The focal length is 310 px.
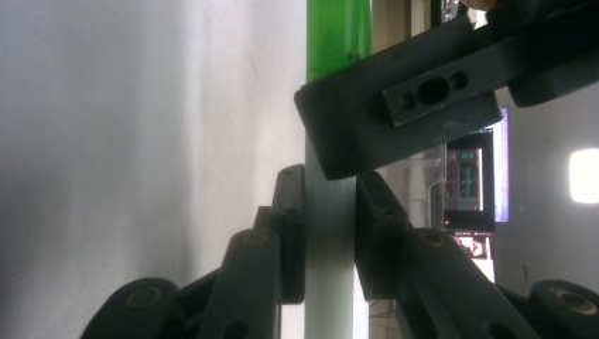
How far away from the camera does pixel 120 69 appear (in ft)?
0.29

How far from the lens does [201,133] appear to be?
0.394 ft

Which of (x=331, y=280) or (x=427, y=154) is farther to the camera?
(x=427, y=154)

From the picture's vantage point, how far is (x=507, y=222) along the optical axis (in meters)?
3.04

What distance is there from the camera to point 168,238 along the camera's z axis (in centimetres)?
10.4

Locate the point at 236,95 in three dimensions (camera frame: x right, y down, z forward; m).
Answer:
(-0.029, -0.034, 0.142)

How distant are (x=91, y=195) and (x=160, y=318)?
0.151ft

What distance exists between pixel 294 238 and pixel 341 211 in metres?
0.01

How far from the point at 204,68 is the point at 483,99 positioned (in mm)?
99

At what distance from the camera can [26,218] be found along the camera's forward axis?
6.7cm

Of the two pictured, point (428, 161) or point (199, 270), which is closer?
point (199, 270)

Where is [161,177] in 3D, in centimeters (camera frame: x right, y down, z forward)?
(-4.6, 0.3, 10.2)

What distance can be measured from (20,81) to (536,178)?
148.63 inches

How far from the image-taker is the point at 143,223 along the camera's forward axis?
95mm

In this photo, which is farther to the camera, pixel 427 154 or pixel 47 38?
pixel 427 154

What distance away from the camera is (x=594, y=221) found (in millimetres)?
2722

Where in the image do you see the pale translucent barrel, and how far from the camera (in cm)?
[328, 247], 8.3 cm

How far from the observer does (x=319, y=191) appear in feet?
0.27
